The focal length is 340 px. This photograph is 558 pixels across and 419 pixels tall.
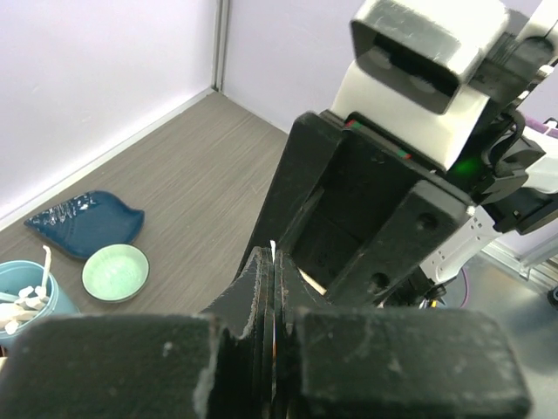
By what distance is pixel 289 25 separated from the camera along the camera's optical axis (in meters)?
0.849

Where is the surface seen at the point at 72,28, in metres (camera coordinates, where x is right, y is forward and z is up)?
(-0.374, 0.611, 0.330)

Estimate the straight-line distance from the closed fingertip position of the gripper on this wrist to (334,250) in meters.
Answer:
0.049

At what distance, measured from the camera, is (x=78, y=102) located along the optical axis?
0.705 m

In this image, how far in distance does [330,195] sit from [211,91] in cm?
99.8

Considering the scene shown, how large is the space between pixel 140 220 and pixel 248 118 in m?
0.466

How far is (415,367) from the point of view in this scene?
0.103 ft

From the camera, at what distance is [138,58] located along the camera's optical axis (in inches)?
30.52

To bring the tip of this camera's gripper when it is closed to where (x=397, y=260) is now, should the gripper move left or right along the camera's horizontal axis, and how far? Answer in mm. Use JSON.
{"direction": "right", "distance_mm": 55}

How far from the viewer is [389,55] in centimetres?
12.4

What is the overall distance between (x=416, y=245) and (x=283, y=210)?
6.0cm

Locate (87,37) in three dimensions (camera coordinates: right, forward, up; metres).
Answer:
(-0.366, 0.644, 0.331)

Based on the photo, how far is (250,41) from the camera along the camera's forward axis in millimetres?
935

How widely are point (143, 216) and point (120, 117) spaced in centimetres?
28.4

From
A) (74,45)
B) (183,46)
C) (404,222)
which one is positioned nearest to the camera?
(404,222)

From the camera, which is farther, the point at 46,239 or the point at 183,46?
the point at 183,46

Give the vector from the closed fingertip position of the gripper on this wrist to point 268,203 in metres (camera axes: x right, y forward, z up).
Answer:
(-0.002, 0.014, 0.022)

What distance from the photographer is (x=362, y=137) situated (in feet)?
0.482

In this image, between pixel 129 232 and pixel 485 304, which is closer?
pixel 129 232

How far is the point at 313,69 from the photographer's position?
887mm

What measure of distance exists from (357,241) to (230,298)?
99 mm

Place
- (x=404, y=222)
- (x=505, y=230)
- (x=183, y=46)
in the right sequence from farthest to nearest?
(x=183, y=46)
(x=505, y=230)
(x=404, y=222)

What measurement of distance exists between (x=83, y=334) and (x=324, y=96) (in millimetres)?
952

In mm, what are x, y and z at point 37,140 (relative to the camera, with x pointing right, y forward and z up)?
(-481, 671, 139)

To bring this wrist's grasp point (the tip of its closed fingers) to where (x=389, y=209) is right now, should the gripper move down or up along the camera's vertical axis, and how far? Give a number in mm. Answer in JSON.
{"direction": "up", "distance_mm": 19}

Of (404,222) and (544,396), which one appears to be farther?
(544,396)

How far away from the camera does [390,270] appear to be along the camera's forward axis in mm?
154
